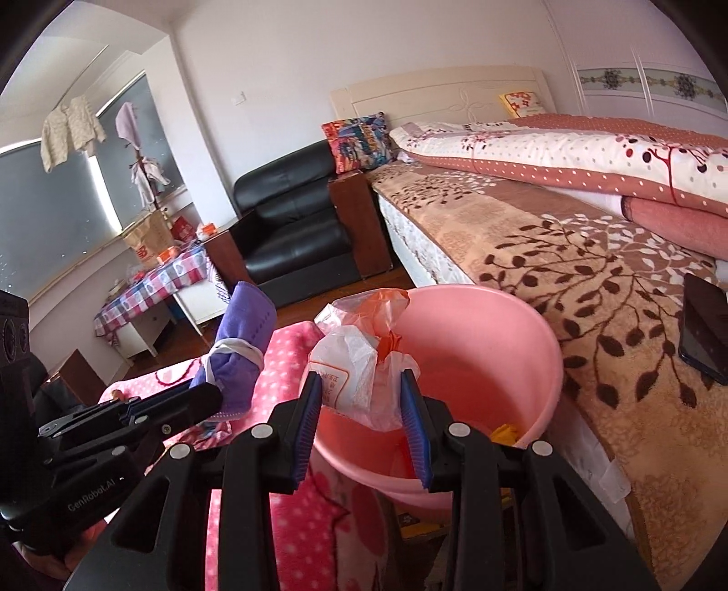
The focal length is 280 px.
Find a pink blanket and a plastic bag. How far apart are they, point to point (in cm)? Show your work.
Pink blanket: at (330, 530), depth ≈ 18.9 cm
Plastic bag: at (360, 364), depth ≈ 11.7 cm
Gap across the image ≈ 17.4 cm
Depth gap = 18.9 - 11.7 = 7.2 cm
Distance = √(gap across the image² + depth gap²) = √(17.4² + 7.2²) = 18.8 cm
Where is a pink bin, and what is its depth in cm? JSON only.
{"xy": [486, 353], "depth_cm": 30.5}
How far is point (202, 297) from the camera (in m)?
1.508
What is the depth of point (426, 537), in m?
0.275
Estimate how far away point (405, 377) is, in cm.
11.3
